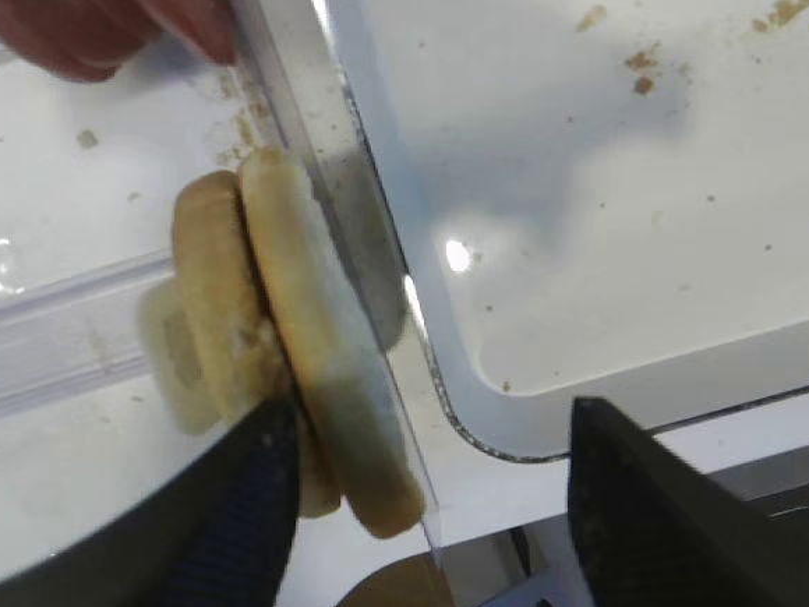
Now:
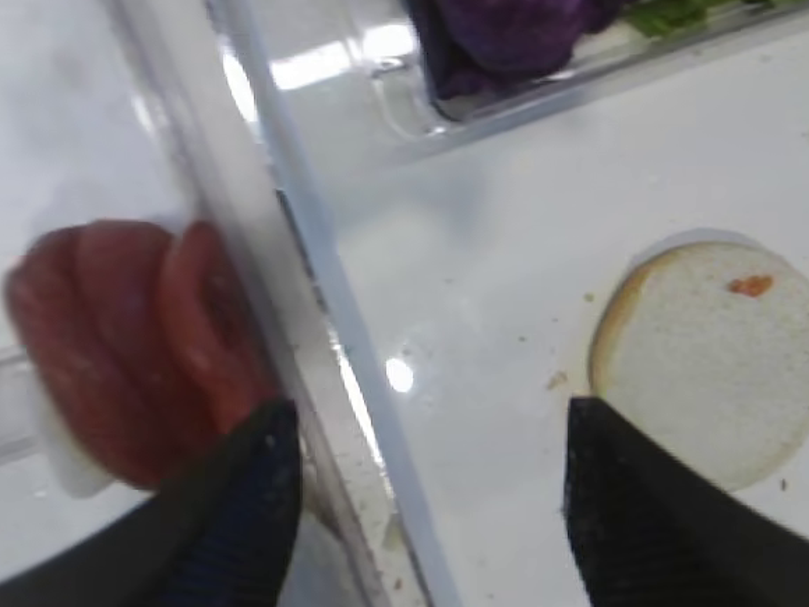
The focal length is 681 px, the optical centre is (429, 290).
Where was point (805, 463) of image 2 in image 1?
out of view
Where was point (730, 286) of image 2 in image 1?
out of view
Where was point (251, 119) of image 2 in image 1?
out of view
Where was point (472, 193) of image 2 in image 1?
out of view
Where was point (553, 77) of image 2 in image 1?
out of view
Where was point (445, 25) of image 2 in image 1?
out of view
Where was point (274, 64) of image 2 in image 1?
out of view
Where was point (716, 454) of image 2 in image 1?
[799, 138]
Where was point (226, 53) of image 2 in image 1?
out of view
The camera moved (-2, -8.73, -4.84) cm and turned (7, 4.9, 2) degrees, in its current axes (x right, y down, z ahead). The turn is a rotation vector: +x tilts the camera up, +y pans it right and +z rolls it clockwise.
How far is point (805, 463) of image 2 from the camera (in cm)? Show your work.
In image 1: out of view, so can't triangulate
Estimated depth ≈ 27.7 cm
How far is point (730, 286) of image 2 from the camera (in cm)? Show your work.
In image 1: out of view, so can't triangulate
Estimated depth ≈ 25.6 cm
